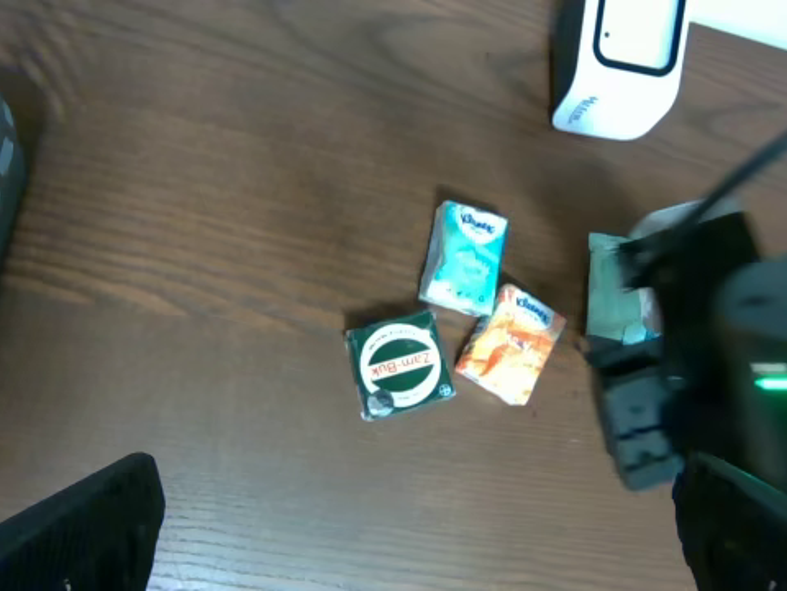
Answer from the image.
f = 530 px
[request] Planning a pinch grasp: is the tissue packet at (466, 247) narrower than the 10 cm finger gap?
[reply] yes
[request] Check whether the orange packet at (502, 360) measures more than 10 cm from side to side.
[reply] no
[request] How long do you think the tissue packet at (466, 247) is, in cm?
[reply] 7.6 cm
